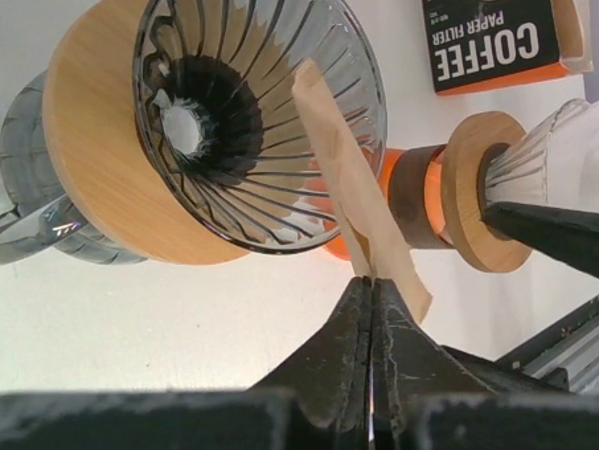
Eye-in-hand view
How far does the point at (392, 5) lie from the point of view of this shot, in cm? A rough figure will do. approximately 49 centimetres
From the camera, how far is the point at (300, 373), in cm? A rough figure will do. approximately 9 centimetres
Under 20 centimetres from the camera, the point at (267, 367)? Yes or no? no
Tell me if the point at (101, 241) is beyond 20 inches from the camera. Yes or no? no
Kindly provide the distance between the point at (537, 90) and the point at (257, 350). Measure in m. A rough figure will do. approximately 0.47 metres
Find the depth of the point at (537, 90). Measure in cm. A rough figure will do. approximately 65 centimetres
